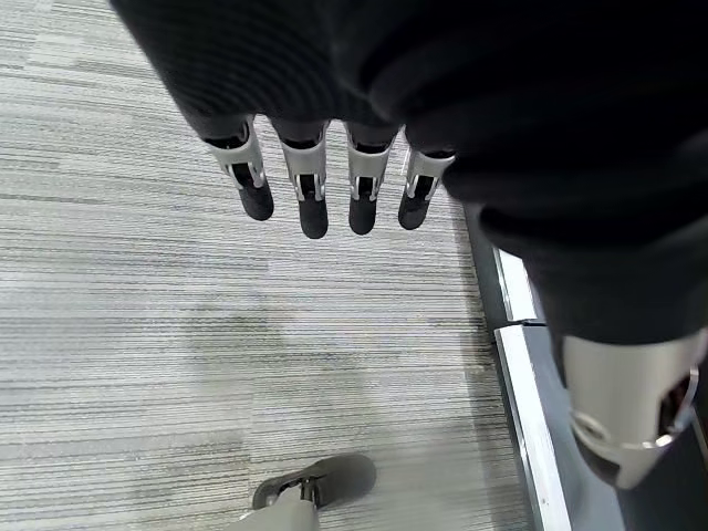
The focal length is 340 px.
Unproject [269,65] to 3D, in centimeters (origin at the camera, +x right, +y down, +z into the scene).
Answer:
(-1.7, -4.1, 6.6)

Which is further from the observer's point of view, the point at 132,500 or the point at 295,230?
the point at 295,230

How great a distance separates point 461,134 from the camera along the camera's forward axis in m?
0.062

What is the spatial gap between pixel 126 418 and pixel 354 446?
322 mm

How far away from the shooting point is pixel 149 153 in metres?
0.581

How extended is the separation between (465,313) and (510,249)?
0.591 metres

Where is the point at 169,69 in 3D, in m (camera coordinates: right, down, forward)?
(-0.038, -0.043, 0.069)

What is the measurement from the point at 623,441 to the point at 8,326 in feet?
2.192

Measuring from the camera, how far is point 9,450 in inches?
17.19

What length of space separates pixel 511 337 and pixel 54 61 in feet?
2.937

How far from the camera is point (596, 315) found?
6.4 centimetres

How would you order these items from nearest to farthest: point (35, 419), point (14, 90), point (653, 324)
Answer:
1. point (653, 324)
2. point (35, 419)
3. point (14, 90)

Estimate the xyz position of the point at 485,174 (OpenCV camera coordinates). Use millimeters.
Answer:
(23, -21, 64)

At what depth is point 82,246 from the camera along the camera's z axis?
20.41 inches

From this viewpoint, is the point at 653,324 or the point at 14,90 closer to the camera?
the point at 653,324

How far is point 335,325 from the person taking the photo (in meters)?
0.573

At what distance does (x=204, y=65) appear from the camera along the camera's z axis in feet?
0.221

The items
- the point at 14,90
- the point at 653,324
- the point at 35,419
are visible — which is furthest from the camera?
the point at 14,90

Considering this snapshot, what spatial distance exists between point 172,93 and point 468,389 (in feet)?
1.991

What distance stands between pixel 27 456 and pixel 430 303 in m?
0.614

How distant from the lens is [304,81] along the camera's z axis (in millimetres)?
69

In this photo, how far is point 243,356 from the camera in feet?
1.736
